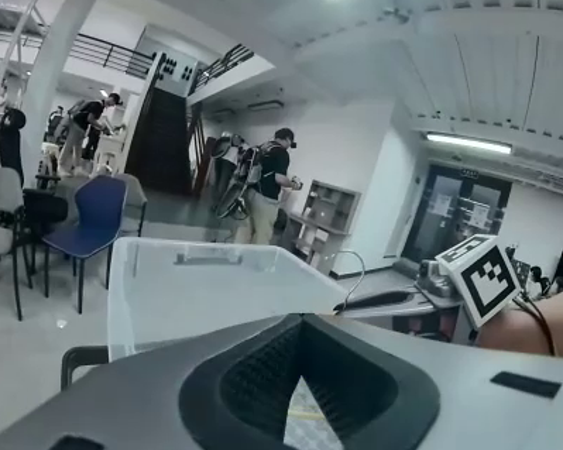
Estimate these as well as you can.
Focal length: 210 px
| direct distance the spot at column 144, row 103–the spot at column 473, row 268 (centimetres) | 487.2 |
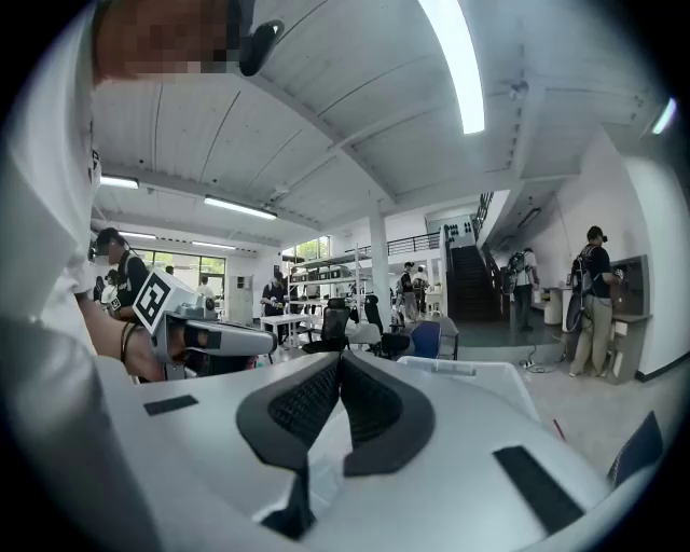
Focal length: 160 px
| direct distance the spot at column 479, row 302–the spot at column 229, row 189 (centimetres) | 678.5 |
